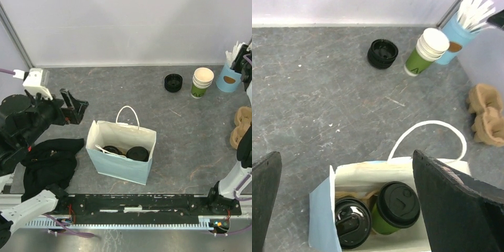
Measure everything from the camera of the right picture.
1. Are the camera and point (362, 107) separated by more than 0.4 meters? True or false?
True
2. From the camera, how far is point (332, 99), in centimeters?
63.5 centimeters
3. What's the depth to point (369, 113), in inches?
26.4 inches
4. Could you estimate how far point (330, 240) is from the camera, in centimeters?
27.8 centimeters
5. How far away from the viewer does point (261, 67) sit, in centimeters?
58.3 centimeters
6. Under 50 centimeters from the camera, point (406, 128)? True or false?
False
